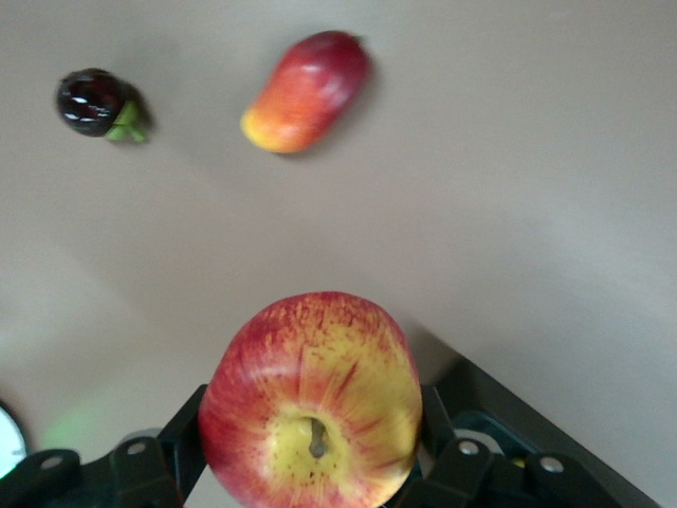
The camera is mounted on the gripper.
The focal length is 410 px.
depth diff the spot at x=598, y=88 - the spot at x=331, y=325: 220 mm.
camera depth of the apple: 109 mm.
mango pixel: x=308, y=91
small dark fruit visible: Yes.
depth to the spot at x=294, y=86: 319 mm.
